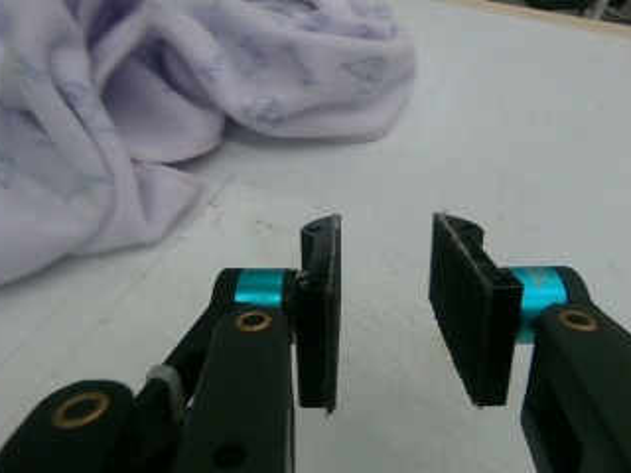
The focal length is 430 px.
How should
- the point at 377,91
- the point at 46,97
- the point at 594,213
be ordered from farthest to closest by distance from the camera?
the point at 377,91, the point at 594,213, the point at 46,97

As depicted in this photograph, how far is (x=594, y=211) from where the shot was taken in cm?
20.2

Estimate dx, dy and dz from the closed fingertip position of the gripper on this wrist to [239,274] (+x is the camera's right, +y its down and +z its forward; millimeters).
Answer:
(-30, 1, -28)

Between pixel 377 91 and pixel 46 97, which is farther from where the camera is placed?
pixel 377 91

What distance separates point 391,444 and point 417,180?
0.423ft

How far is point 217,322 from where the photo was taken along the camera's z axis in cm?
7.5

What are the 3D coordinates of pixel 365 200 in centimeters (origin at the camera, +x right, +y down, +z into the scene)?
(2.5, -1.8, 21.1)

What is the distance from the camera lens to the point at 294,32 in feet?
0.666

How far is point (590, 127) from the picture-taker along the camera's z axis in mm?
245

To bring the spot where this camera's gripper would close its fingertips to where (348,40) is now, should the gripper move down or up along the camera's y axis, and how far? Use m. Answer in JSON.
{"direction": "up", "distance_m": 0.102}

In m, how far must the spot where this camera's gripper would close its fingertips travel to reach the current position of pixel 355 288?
0.069

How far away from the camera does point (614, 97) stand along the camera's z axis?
0.264 m

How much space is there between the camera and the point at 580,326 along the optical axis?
0.213 ft

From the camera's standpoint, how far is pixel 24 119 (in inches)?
7.27

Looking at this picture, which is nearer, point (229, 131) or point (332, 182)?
point (332, 182)

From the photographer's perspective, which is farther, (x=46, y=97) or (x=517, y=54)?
(x=517, y=54)

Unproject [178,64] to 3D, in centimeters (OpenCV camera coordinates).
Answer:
(-6.8, -8.6, 21.8)

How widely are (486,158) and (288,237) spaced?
0.387ft

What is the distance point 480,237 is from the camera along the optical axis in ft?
0.297

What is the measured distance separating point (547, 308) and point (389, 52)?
0.184 m

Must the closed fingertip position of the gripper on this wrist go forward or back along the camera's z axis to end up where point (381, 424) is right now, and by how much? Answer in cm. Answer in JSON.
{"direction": "forward", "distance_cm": 3.2}

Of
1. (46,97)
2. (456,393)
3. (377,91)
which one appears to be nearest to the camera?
(456,393)

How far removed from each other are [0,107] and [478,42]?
0.298 metres

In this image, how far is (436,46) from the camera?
31.1cm

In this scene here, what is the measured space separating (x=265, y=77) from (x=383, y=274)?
0.371 feet

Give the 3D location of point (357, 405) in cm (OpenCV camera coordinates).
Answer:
(1.5, 5.9, 14.8)
